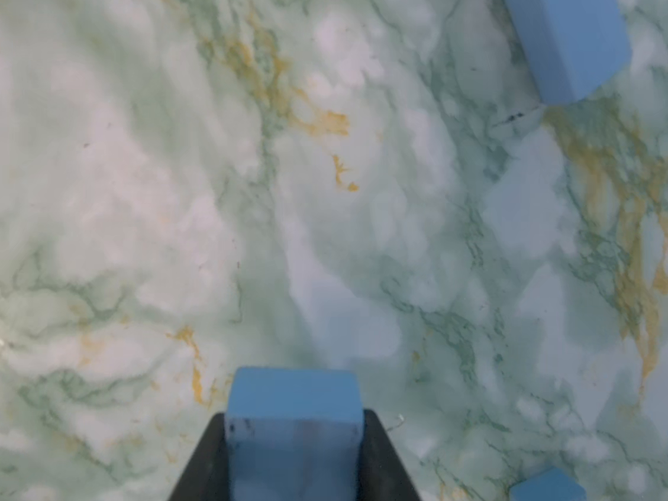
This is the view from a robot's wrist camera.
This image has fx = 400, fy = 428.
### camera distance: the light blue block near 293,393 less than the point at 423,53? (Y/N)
Y

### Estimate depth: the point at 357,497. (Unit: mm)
Roughly 87 millimeters from the viewpoint.

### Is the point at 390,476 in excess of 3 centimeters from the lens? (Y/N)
Y

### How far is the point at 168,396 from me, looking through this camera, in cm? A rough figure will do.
About 13 centimeters from the camera.

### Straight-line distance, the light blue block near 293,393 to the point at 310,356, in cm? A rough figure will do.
6 centimeters or so.

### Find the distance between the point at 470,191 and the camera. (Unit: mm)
The camera is 158 millimeters from the point at 470,191.

